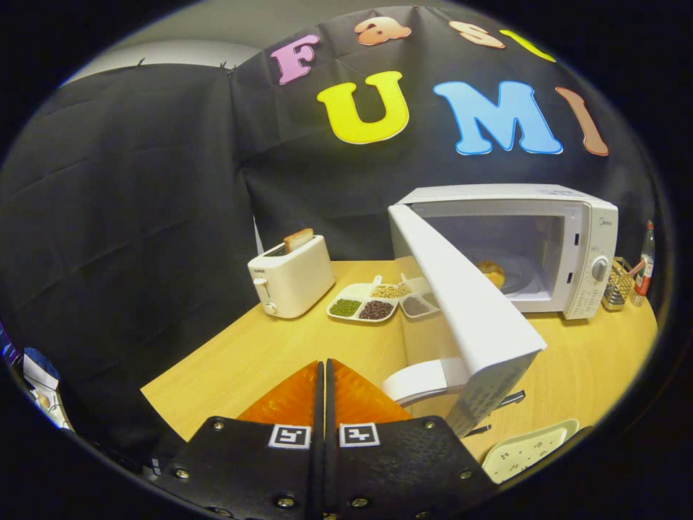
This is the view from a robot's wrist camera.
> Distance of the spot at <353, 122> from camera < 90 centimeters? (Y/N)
Y
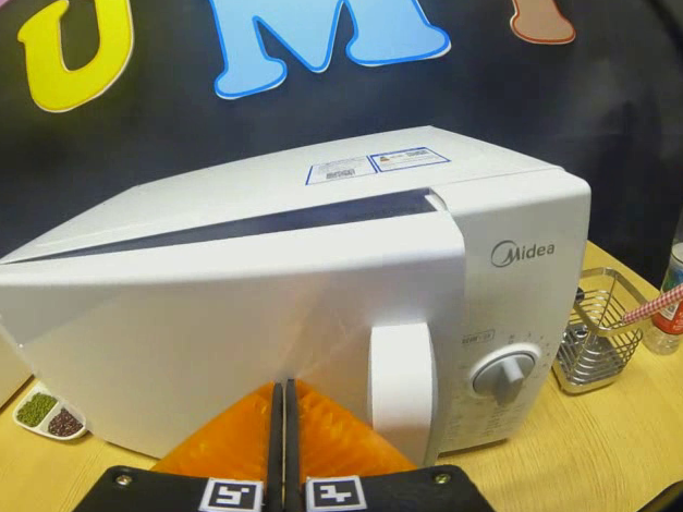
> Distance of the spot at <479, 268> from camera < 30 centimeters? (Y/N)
Y
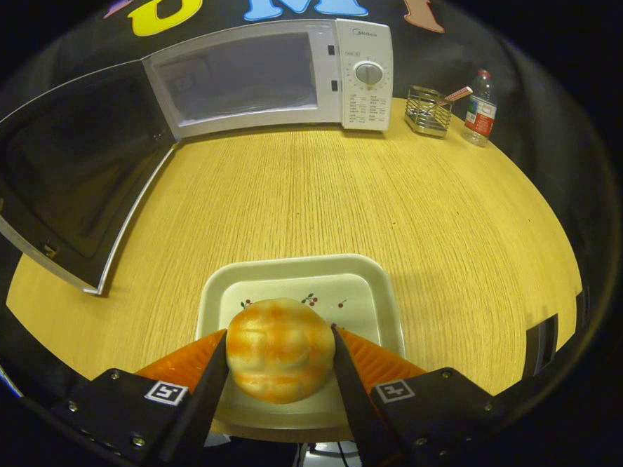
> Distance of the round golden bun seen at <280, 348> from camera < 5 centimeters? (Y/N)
N
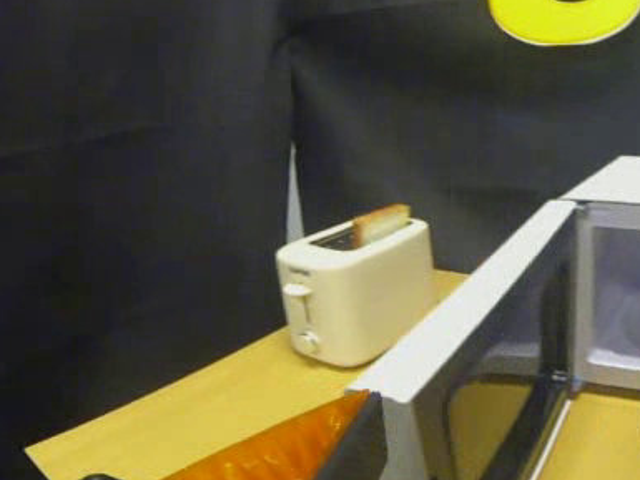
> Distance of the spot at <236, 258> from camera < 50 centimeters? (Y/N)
N
